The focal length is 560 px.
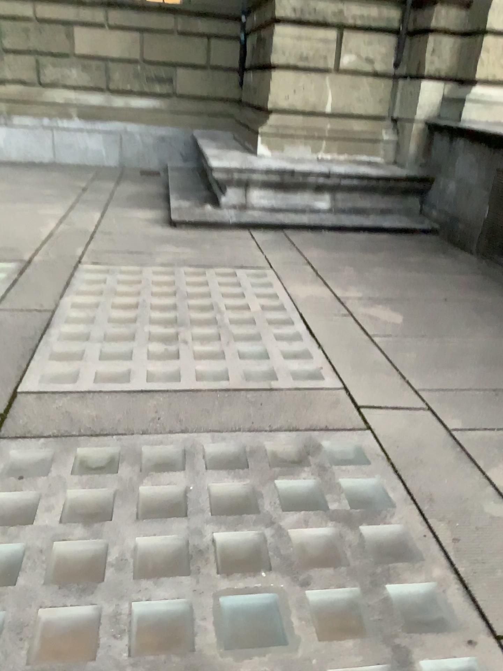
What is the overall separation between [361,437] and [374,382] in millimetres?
592

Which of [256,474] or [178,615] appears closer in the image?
[178,615]

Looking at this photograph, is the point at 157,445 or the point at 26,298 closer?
the point at 157,445

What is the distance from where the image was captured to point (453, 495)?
7.43 feet

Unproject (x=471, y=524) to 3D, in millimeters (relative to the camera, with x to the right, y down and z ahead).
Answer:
(840, 744, 2109)

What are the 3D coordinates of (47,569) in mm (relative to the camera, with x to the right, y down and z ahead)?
(-657, 778, 1795)

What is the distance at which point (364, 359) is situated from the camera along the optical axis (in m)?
3.43

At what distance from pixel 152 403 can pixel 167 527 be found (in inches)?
33.4

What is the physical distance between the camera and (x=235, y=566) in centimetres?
186

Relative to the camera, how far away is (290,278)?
478cm

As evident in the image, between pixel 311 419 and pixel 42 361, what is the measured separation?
5.06 ft

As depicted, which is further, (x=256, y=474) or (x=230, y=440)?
(x=230, y=440)

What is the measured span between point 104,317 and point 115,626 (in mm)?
2424

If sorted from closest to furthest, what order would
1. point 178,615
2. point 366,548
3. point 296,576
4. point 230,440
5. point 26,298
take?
point 178,615
point 296,576
point 366,548
point 230,440
point 26,298

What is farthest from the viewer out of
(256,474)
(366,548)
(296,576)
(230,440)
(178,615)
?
(230,440)

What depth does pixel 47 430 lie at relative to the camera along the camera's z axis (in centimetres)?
249

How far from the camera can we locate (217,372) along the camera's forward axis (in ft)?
10.3

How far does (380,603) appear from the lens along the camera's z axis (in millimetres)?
1749

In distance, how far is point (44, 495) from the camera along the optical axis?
2.10 meters

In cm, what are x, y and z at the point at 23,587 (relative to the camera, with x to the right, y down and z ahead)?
(-70, 80, 172)

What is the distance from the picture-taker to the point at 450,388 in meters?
3.15

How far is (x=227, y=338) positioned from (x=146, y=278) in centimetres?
127

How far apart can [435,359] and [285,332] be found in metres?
0.97
